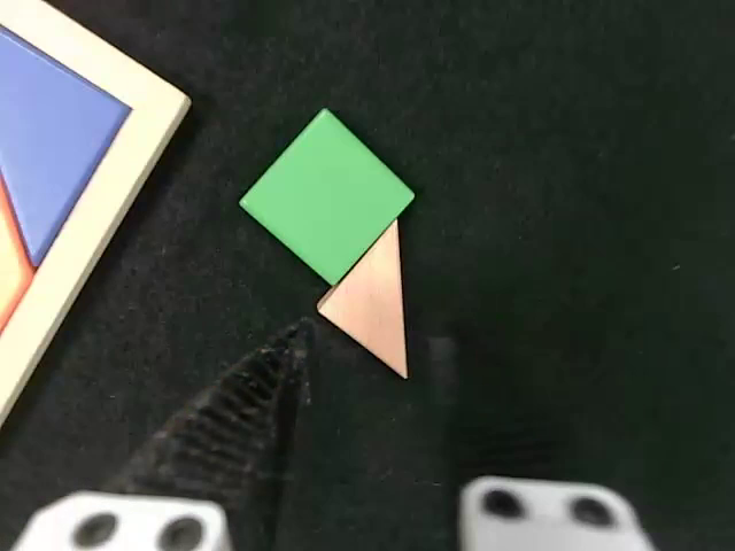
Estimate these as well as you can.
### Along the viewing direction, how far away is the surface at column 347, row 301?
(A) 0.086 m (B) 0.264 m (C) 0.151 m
C

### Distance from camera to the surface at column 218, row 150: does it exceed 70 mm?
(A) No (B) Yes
B

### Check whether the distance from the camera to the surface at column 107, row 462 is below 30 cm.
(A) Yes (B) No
A

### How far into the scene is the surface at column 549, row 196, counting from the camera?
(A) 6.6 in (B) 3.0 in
A

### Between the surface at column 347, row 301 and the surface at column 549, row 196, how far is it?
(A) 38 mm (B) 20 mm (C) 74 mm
C

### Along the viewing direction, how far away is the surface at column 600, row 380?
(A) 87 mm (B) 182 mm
B

